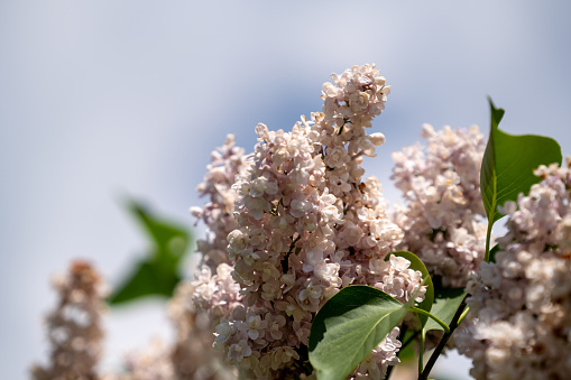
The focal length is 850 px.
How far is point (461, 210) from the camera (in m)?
0.529
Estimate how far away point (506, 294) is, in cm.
37.1
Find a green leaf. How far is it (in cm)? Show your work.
Pixel: (510, 166)
Edge pixels: (485, 259), (524, 135)
Size in the image = √((524 - 485)² + (259 - 135)²) = 130 px
True size ≈ 6.5 cm
Distance = focal length × true size / size in the image = 850 × 6.5 / 130 = 42.5 cm
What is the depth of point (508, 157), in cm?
41.9
